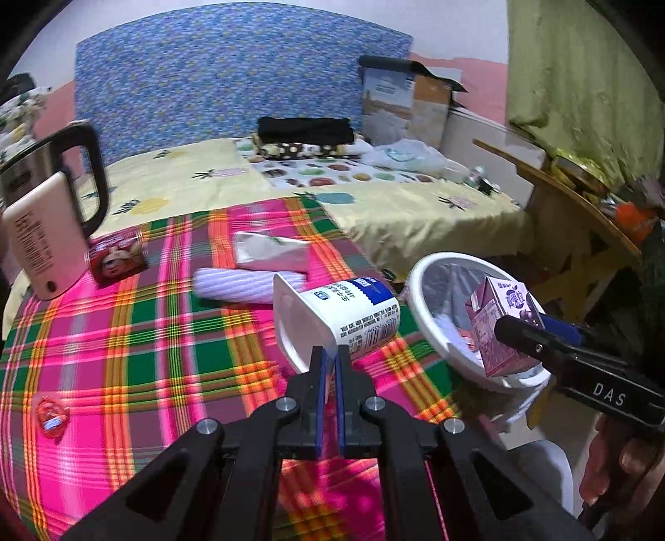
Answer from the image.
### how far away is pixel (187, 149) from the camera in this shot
Its depth is about 96.1cm.

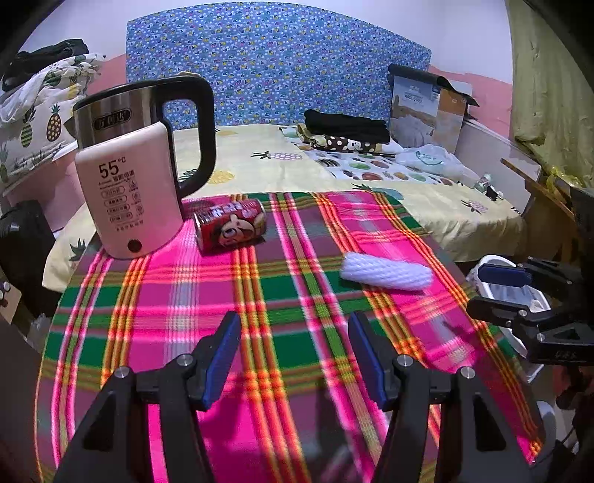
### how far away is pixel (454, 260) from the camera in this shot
Its depth is about 68.4cm.

